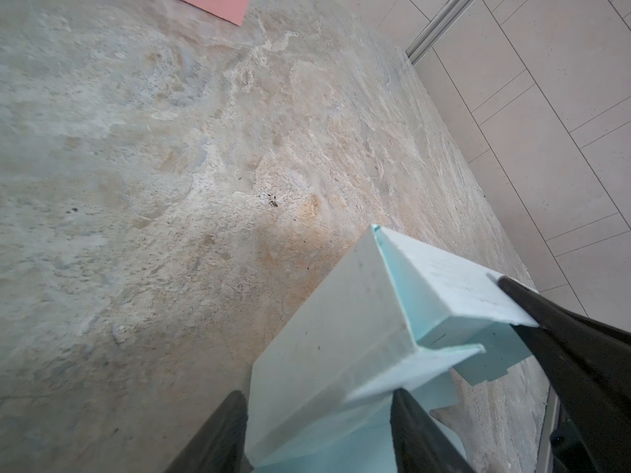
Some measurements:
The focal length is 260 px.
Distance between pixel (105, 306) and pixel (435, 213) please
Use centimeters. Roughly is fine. 39cm
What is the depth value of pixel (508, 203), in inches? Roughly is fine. 25in
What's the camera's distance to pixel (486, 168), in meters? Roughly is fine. 0.66m
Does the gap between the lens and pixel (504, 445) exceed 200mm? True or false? true
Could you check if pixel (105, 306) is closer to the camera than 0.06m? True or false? false
